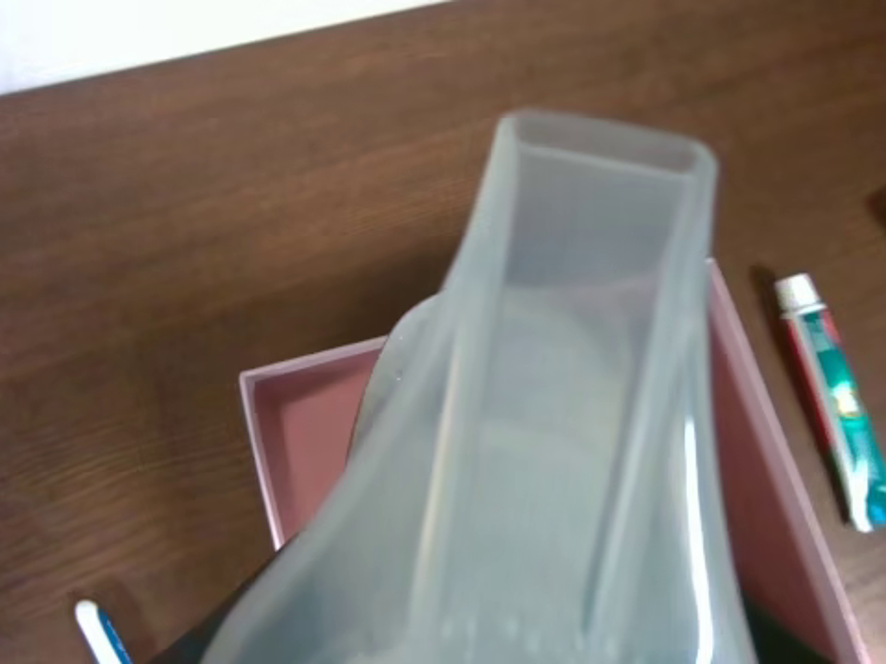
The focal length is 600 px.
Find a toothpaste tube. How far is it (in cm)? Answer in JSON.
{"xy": [870, 489], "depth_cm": 32.8}
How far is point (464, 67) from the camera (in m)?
0.366
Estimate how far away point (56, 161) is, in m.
0.309
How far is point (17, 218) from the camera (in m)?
0.299
